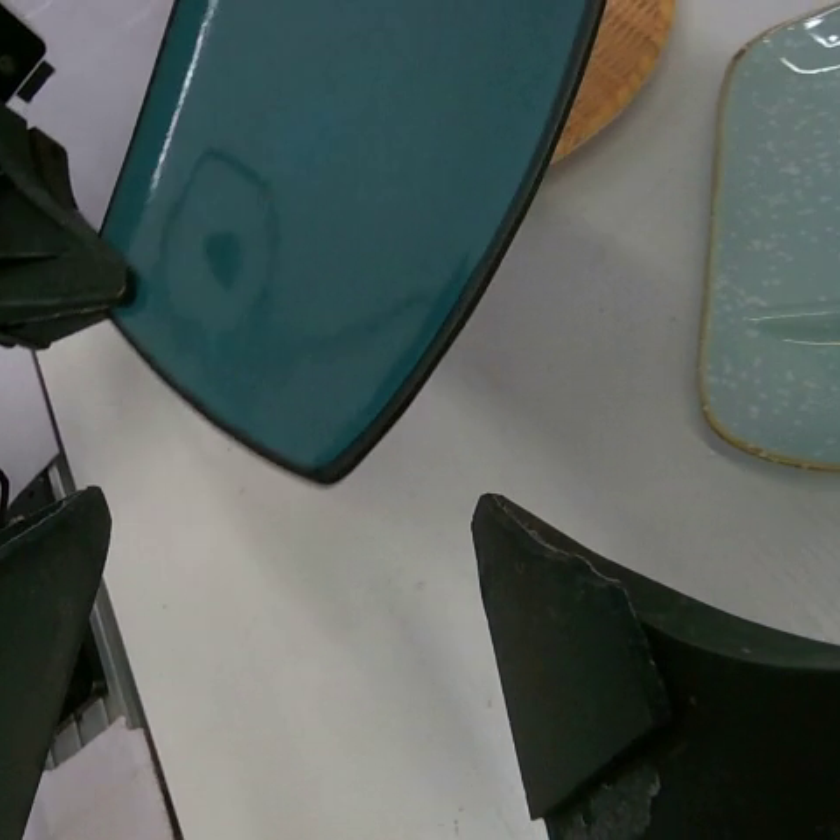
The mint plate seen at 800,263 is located 11.1 inches from the end effector's fingertips.
